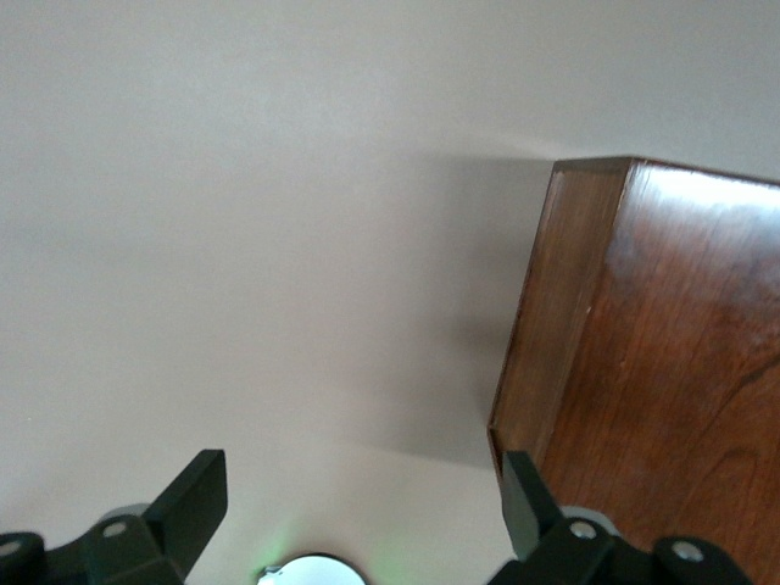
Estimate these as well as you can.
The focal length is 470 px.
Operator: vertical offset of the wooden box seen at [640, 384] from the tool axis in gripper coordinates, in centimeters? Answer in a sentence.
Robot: The TCP, moving up or down in the gripper's own frame to center on the wooden box seen at [640, 384], needs to go 2.4 cm down.
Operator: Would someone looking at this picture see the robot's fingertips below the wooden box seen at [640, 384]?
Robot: Yes.
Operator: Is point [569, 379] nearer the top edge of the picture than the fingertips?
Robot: Yes.
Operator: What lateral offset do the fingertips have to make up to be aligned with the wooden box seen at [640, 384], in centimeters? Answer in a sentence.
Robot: The TCP must translate sideways to align with the wooden box, by 20.4 cm right.
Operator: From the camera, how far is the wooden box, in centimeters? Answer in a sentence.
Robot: Along the camera's viewing axis, the wooden box is 36.9 cm out.
